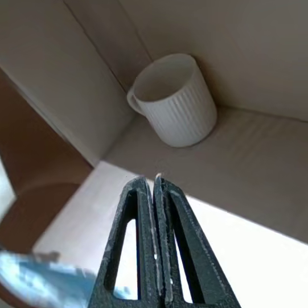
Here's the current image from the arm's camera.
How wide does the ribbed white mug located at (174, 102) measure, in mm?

It measures about 132 millimeters.

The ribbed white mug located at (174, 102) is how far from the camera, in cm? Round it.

It's 47 centimeters away.

